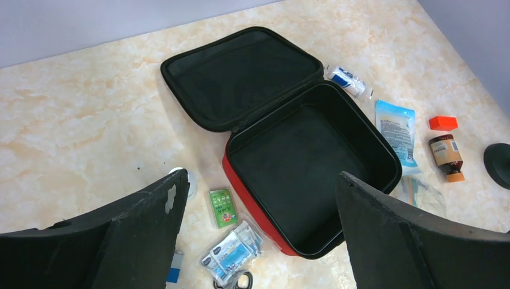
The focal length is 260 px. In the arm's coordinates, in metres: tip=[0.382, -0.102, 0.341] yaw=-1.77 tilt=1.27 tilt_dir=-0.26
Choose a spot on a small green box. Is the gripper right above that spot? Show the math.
Small green box: at (222, 203)
Where the gripper would land: (227, 227)
Gap right in the picture: about -0.010 m
Gap up in the picture: about 0.037 m
Picture right, in the arm's axes = (cos(yaw), sin(yaw)) = (cos(-1.77), sin(-1.77)) = (-0.198, -0.980)
Picture up, in the arm's axes = (-sin(yaw), cos(yaw)) = (0.980, -0.198)
Move = gap right * picture right + gap up * picture up = -0.010 * (-0.198, -0.980) + 0.037 * (0.980, -0.198) = (0.038, 0.002) m
New position = tip + move = (0.382, -0.102) + (0.038, 0.002) = (0.420, -0.100) m
Distance to move = sqrt(0.038^2 + 0.002^2) = 0.038 m
Lined up (within 0.02 m)? 0.038 >= 0.02, so no
